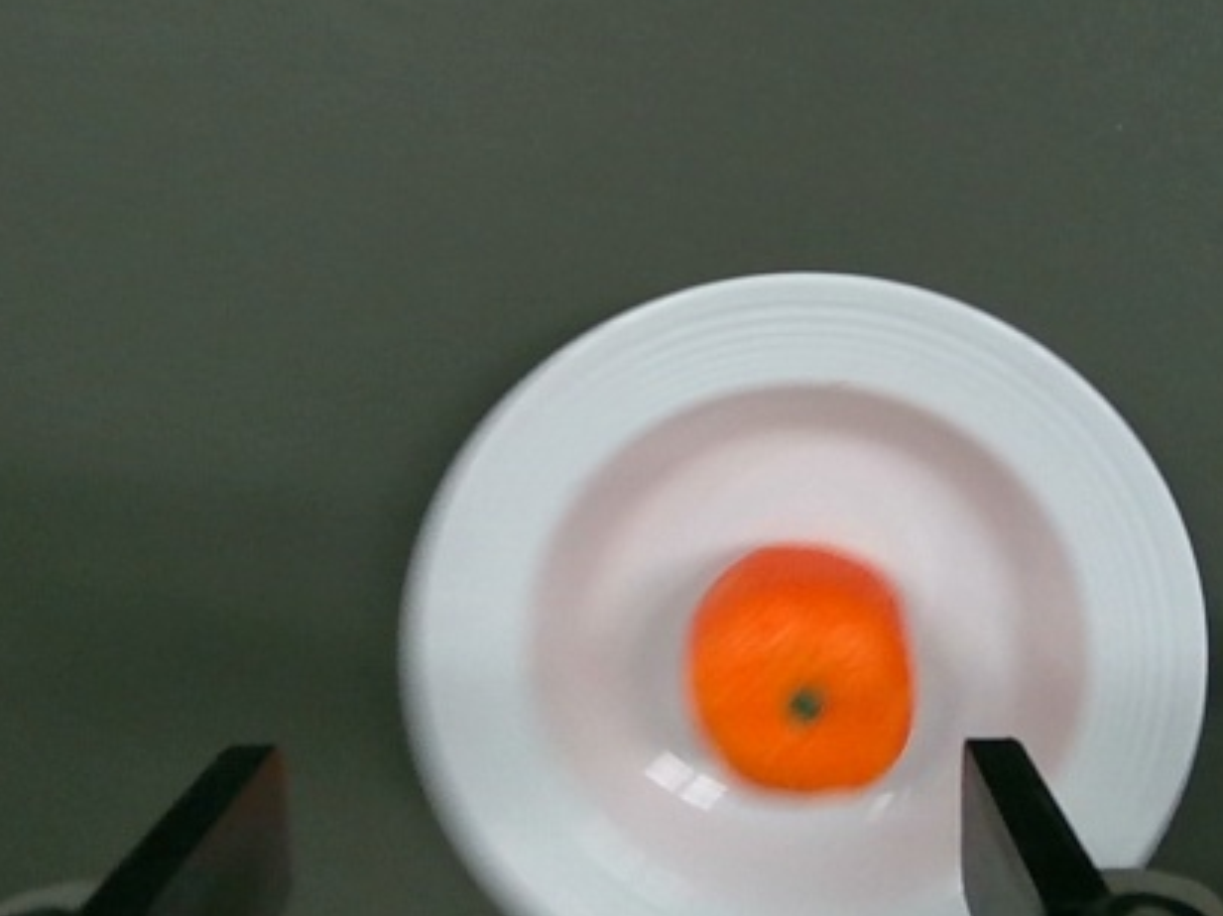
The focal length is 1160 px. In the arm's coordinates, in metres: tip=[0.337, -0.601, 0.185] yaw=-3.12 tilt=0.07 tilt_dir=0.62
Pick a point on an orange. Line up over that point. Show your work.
Orange: pixel (795, 643)
Where the gripper would land: (702, 518)
Error right in the image ≈ 0.027 m
Error up in the image ≈ -0.022 m
Image right, in the arm's axes = (cos(yaw), sin(yaw)) = (cos(-3.12), sin(-3.12)) = (-1.000, -0.022)
Image up, in the arm's axes = (-sin(yaw), cos(yaw)) = (0.022, -1.000)
Move = error right × image right + error up × image up = 0.027 × (-1.000, -0.022) + (-0.022) × (0.022, -1.000) = (-0.027, 0.021) m
Goal = tip + move = (0.337, -0.601) + (-0.027, 0.021) = (0.310, -0.580) m
Length of the move = √((-0.027)² + 0.021²) = 0.034 m
Lined up before moving (within 0.02 m)? 0.034 ≥ 0.02, so no
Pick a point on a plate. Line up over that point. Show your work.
Plate: pixel (876, 420)
Where the gripper would land: (702, 518)
Error right in the image ≈ 0.050 m
Error up in the image ≈ 0.029 m
Image right, in the arm's axes = (cos(yaw), sin(yaw)) = (cos(-3.12), sin(-3.12)) = (-1.000, -0.022)
Image up, in the arm's axes = (-sin(yaw), cos(yaw)) = (0.022, -1.000)
Move = error right × image right + error up × image up = 0.050 × (-1.000, -0.022) + 0.029 × (0.022, -1.000) = (-0.049, -0.030) m
Goal = tip + move = (0.337, -0.601) + (-0.049, -0.030) = (0.288, -0.631) m
Length of the move = √((-0.049)² + (-0.030)²) = 0.057 m
Lined up before moving (within 0.02 m)? 0.057 ≥ 0.02, so no
